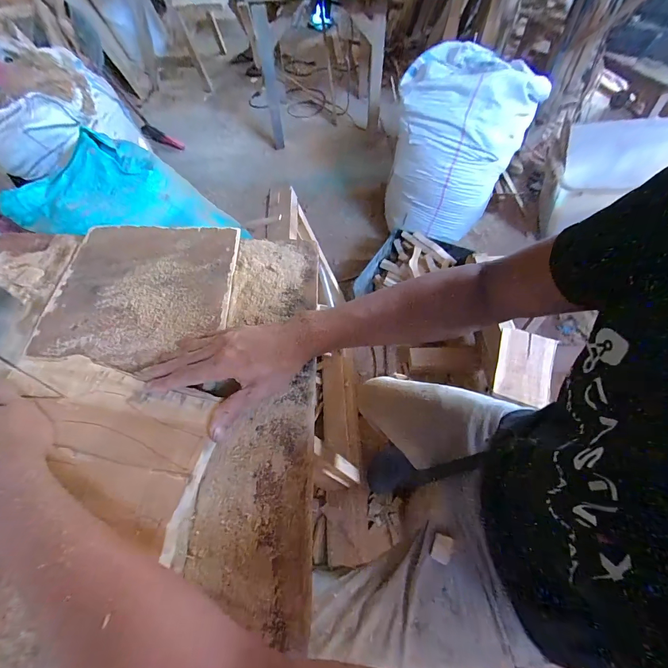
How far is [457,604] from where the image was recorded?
0.466 meters

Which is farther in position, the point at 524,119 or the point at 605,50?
the point at 605,50

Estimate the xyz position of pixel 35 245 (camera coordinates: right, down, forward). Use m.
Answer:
(-0.460, -0.137, 0.517)

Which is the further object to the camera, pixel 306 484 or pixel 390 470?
pixel 390 470

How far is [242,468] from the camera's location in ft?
1.160

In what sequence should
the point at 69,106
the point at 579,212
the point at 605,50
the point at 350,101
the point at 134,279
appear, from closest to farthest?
the point at 134,279 < the point at 69,106 < the point at 579,212 < the point at 605,50 < the point at 350,101

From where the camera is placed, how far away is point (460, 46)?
1137 mm

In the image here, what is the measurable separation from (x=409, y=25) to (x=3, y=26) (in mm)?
1913

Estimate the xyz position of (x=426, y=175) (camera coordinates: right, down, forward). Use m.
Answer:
(0.353, -0.607, 1.280)

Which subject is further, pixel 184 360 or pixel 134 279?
pixel 134 279

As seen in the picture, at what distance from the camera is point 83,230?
103.7cm

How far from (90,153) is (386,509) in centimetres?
140.0

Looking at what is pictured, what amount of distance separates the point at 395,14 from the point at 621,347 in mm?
2278

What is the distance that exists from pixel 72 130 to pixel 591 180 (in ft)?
6.486

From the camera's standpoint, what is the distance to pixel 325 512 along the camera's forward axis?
100.2 cm

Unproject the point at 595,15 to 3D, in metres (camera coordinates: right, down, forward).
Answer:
(0.984, -1.200, 1.261)

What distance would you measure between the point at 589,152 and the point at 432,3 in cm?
130.9

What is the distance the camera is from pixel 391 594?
498 millimetres

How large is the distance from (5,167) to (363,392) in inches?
53.00

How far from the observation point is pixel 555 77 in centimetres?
147.0

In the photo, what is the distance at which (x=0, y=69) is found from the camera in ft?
3.651

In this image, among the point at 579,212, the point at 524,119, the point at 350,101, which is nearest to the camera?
the point at 524,119

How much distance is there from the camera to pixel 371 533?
0.992 meters
